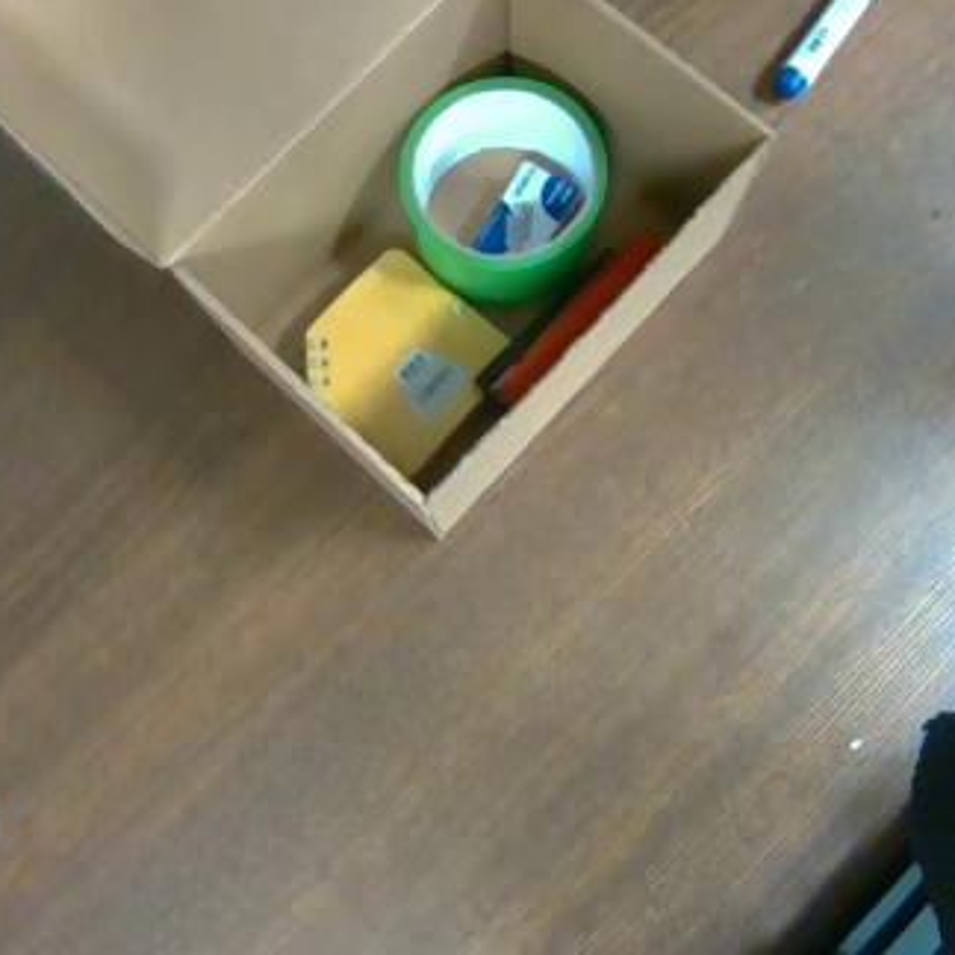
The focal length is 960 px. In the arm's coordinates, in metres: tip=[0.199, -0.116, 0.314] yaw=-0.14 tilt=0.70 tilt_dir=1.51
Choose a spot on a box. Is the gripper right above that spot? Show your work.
Box: pixel (204, 42)
Going straight down, the gripper lands at: (504, 682)
Gap right in the image: about -0.115 m
Gap up in the image: about 0.242 m
Image right, in the arm's axes = (cos(yaw), sin(yaw)) = (cos(-0.14), sin(-0.14)) = (0.990, -0.140)
Image up, in the arm's axes = (-sin(yaw), cos(yaw)) = (0.140, 0.990)
Move = gap right * image right + gap up * image up = -0.115 * (0.990, -0.140) + 0.242 * (0.140, 0.990) = (-0.080, 0.256) m
New position = tip + move = (0.199, -0.116) + (-0.080, 0.256) = (0.119, 0.140) m
Distance to move = sqrt((-0.080)^2 + 0.256^2) = 0.268 m
Lined up (within 0.02 m)? 0.268 >= 0.02, so no
